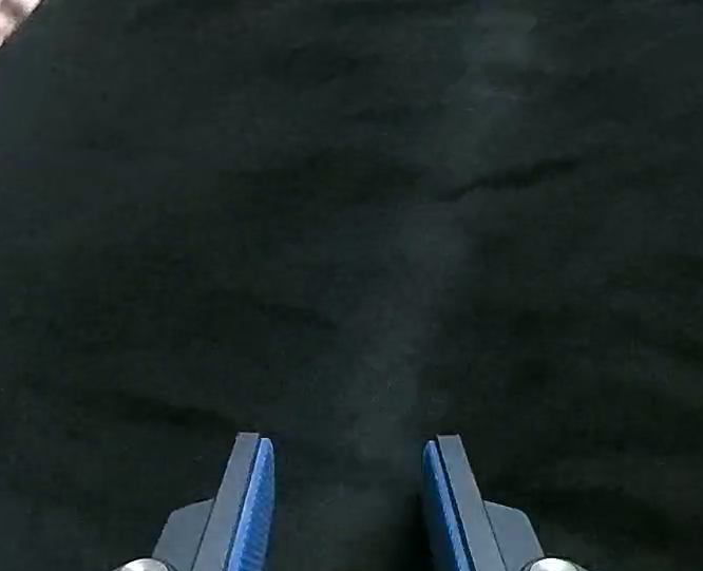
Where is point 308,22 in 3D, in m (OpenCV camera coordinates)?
(-0.015, -0.094, 0.226)

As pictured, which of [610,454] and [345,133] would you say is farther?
[345,133]

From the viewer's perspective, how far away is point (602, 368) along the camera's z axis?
0.437 feet

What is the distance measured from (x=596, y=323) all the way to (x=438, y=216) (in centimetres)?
5.0

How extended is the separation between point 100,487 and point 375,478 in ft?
0.228

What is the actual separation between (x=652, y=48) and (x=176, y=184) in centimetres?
15.4

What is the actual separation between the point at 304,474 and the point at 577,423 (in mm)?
59

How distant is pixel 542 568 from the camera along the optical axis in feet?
0.257

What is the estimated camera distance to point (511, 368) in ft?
0.460

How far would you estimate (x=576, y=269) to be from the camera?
149mm

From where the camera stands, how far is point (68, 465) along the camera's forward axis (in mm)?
158

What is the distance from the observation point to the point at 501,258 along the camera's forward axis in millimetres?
157

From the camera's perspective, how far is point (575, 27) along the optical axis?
0.197 metres

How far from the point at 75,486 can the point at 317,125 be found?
0.123 metres

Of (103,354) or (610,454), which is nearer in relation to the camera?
(610,454)

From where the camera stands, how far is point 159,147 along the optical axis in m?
0.213

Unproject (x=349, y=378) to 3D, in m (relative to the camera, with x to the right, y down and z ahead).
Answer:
(0.000, 0.021, 0.150)

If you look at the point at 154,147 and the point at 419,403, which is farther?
the point at 154,147

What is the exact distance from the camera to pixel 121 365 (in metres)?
0.170

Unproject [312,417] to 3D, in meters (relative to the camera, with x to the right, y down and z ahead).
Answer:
(-0.009, 0.029, 0.147)

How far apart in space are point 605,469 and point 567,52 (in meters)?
0.130
